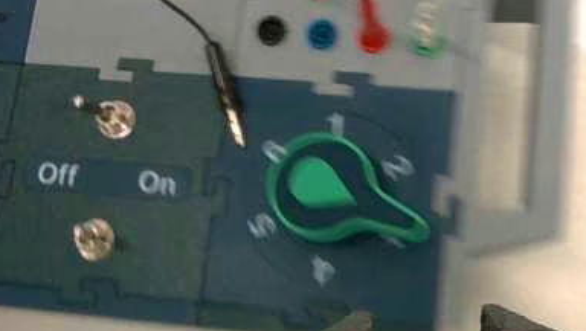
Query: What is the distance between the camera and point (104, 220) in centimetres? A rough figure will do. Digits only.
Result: 29
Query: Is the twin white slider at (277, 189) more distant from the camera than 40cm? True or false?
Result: no twin white slider in view
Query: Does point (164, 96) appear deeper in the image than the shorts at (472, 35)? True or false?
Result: shorts not found
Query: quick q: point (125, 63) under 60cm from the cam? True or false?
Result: true
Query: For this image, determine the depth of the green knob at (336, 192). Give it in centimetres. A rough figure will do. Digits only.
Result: 25
